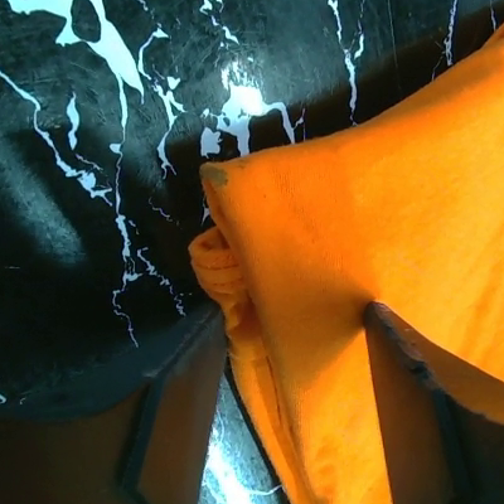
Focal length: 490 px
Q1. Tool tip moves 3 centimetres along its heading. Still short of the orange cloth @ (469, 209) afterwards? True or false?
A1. True.

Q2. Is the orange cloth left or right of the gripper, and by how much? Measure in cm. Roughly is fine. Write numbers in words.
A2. Six centimetres right.

